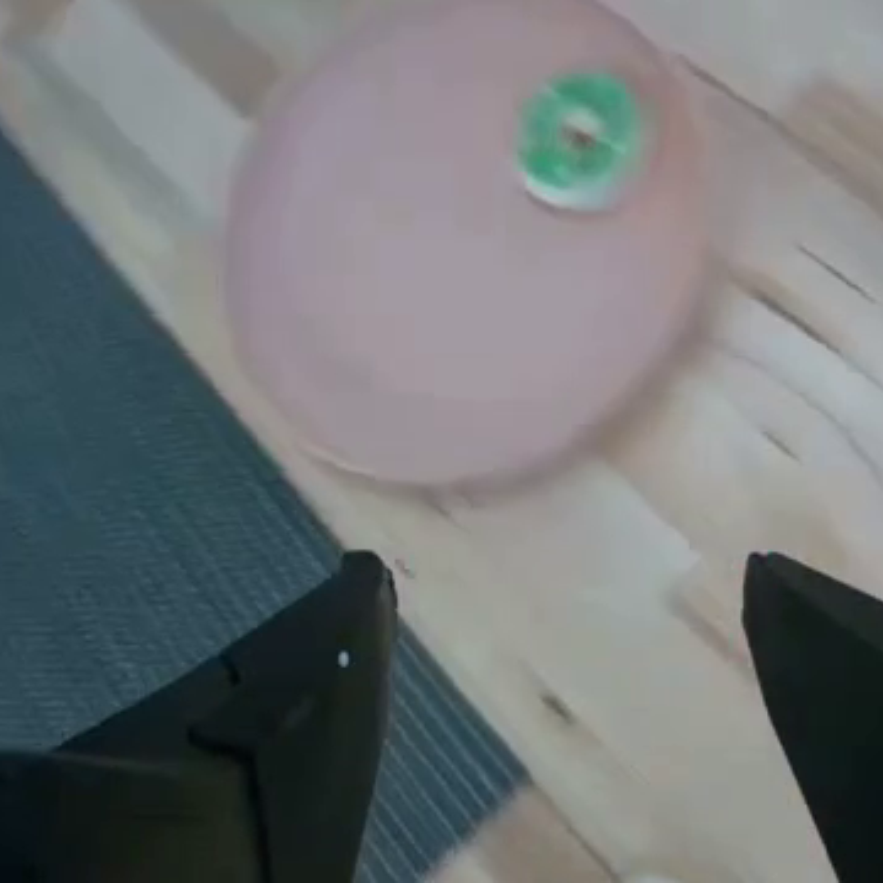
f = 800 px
Q: The pink plate at x=457, y=317 is on the left or the right of the end effector? Tell me briefly.
A: Should be left.
Q: How far does the hand have to reach forward to get level with the pink plate at x=457, y=317 (metres)? Tell me briefly.
A: About 0.208 m along the axis.
